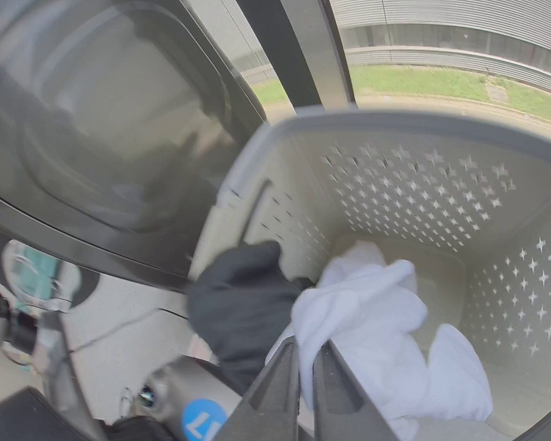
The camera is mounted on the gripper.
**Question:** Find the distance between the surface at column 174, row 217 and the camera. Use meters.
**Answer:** 0.297 m or so.

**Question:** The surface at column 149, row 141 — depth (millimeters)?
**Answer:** 249 mm, roughly.

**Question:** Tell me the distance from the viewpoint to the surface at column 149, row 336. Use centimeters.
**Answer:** 65.4 cm, roughly.

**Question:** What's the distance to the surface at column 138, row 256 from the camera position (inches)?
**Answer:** It's 9.8 in away.

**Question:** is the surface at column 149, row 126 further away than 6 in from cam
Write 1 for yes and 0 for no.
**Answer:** 1

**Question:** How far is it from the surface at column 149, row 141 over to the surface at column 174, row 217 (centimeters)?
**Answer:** About 11.6 cm, straight-line.

